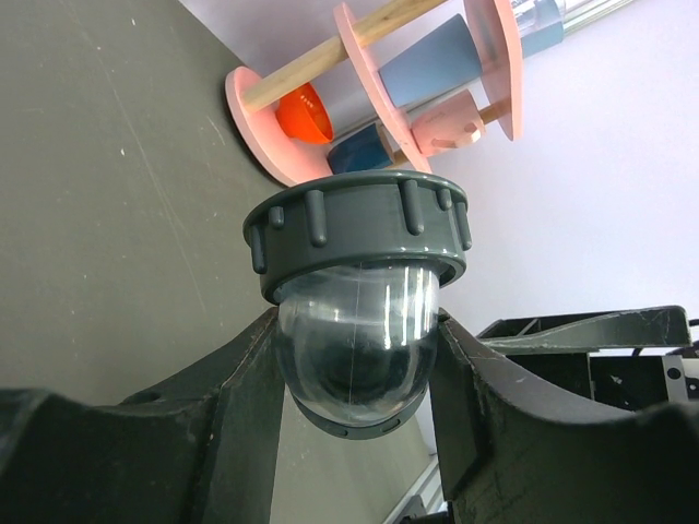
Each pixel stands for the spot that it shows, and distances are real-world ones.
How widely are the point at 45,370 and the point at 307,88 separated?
0.55m

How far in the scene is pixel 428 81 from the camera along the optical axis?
0.60 metres

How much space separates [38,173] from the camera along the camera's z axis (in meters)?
0.28

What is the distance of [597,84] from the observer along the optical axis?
2.663 ft

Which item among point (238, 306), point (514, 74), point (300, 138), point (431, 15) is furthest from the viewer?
point (431, 15)

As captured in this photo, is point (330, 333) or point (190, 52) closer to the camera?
point (330, 333)

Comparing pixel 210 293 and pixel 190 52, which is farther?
pixel 190 52

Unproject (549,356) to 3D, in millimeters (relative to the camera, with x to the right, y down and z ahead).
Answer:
(117, 56, 255)

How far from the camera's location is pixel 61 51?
1.107 feet

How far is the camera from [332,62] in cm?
51.4

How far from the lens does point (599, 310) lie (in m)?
0.75

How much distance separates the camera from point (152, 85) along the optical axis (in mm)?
435

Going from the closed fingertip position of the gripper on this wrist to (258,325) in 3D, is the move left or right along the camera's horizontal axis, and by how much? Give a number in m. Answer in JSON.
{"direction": "left", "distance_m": 0.029}

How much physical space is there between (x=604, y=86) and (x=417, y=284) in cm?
90.4

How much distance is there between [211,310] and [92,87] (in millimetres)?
213

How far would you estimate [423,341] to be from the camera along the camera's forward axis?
0.11 meters

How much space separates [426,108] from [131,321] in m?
0.63

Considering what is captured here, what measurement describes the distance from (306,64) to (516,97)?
293mm

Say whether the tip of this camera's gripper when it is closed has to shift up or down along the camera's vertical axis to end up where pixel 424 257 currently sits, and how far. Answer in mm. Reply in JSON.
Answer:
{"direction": "up", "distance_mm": 21}

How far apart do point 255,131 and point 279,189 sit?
0.10 meters

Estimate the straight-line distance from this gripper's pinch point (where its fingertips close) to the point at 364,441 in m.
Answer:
0.47

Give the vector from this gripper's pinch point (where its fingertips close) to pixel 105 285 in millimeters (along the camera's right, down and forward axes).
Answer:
(-174, -3, 144)

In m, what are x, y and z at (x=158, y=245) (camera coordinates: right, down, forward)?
(-0.165, -0.015, 0.356)

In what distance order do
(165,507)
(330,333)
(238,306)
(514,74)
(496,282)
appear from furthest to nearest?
(496,282) > (514,74) > (238,306) > (330,333) > (165,507)

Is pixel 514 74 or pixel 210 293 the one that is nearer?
pixel 210 293

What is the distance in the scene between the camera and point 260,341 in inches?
4.39

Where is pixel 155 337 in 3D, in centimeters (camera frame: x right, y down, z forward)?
(-14.8, 5.6, 31.6)
